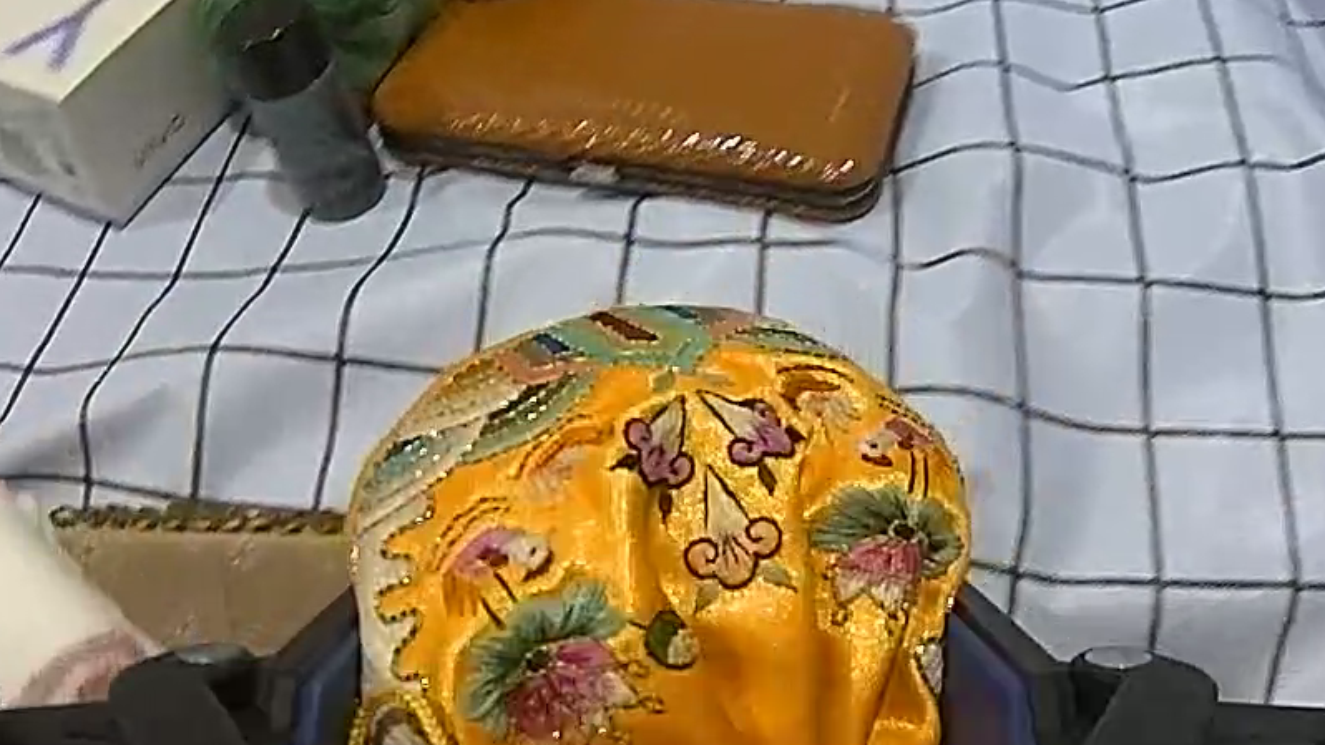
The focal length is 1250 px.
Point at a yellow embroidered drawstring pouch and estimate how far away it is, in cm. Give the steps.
Position in the image: (658, 533)
Opposite edges: (357, 616), (941, 637)
Size in pixels = √((941 - 357)² + (637 - 616)²) = 584 px
Real size ≈ 5.5 cm
Distance = focal length × real size / size in pixels = 1250 × 5.5 / 584 = 11.8 cm
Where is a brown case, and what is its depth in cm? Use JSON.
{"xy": [641, 102], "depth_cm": 34.9}
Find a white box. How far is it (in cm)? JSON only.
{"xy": [143, 35], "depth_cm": 34.7}
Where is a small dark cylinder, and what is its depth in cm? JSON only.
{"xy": [309, 118], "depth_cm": 33.3}
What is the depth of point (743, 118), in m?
0.341
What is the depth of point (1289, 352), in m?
0.296
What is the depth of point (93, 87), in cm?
33.5
